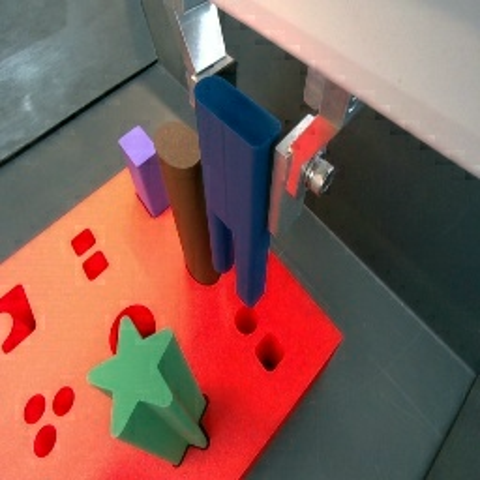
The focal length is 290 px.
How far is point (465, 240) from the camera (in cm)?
22.0
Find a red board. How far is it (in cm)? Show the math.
Location: (252, 368)
Opposite edges: (34, 325), (332, 325)
Size in the image = 332 - 34 = 298 px
Physical size ~ 23.3 cm
Distance from the camera = focal length * physical size / size in the image = 290 * 23.3 / 298 = 22.7 cm
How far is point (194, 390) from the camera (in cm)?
16.7
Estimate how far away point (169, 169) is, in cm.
16.0
